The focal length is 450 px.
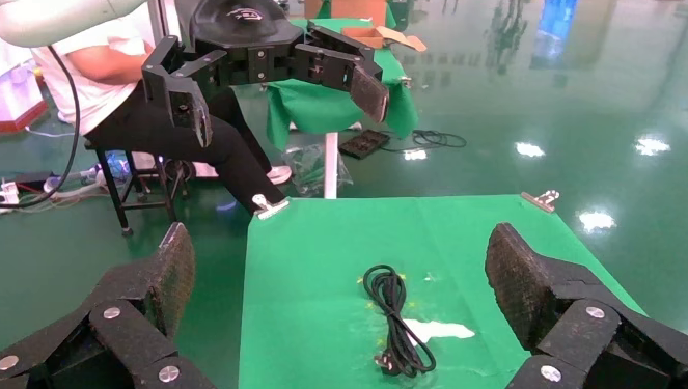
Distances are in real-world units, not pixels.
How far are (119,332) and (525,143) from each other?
9.822ft

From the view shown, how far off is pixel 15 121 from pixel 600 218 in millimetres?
3378

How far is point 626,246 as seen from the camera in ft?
6.609

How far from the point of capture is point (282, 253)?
2.615ft

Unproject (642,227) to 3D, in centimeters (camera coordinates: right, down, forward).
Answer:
(134.4, 15.2, 213.5)

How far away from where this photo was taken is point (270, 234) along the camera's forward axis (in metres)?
0.839

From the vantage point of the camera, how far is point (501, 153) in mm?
2729

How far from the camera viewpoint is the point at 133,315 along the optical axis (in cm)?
9.3

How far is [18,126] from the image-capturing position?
2747mm

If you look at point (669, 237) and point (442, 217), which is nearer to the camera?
point (442, 217)

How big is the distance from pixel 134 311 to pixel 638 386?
0.107 m

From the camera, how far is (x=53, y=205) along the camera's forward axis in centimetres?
210.0

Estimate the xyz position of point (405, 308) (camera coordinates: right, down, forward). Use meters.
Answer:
(0.092, 0.175, 0.699)

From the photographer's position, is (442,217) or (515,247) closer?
(515,247)

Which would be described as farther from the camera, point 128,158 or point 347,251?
point 128,158

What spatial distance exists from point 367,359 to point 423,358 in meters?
0.076

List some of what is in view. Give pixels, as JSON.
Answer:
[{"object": "power cord", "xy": [398, 318]}]

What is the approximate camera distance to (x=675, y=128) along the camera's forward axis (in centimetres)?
306.4
